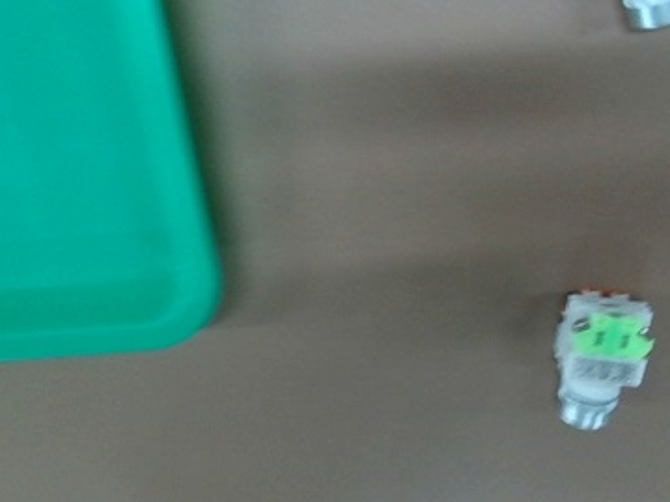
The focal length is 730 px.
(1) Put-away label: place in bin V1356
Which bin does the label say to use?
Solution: The label says to use bin V1356.
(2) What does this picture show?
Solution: It shows part of a green tray on a brownish-grey surface, with a small white and silver component to the right and a bit of another silver item at the top right corner.
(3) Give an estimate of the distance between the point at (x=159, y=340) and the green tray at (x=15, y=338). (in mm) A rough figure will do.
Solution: ~67 millimeters
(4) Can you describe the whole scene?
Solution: A plain brownish-grey surface fills most of the view, with the rounded corner of a green tray on the left. At the lower right lies a small white part with a bright green label and a silvery end, and a piece of another silvery item shows at the top right edge. The image is somewhat blurry.
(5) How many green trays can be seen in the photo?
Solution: One
